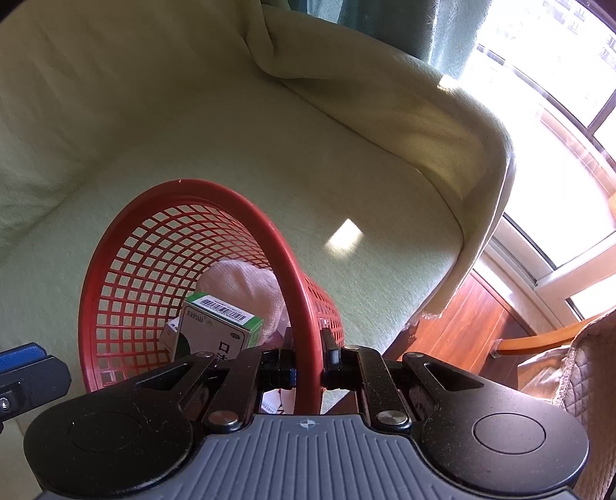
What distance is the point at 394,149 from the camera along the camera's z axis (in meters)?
0.449

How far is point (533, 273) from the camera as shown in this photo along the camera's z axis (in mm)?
760

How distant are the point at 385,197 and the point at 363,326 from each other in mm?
199

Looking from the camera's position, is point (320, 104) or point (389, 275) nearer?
point (389, 275)

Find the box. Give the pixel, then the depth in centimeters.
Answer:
(216,327), 18.1 centimeters

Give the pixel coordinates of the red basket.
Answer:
[192, 239]

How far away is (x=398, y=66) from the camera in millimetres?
334

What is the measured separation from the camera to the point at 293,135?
0.458 meters

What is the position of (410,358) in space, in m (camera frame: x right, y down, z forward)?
(0.033, 0.030, 0.085)

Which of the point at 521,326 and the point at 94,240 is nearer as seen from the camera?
the point at 94,240

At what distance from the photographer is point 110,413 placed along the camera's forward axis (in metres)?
0.049

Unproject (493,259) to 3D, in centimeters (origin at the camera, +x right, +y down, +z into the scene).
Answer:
(62.5, -1.8, 82.4)

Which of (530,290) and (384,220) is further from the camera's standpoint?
(530,290)

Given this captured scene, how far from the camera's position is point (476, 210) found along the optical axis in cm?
39.8

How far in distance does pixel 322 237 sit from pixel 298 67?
35.0 centimetres

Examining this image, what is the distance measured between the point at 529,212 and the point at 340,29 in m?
0.792

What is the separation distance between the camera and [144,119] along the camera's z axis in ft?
1.411

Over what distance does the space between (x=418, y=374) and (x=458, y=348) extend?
2.585 feet

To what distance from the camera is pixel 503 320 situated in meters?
0.752
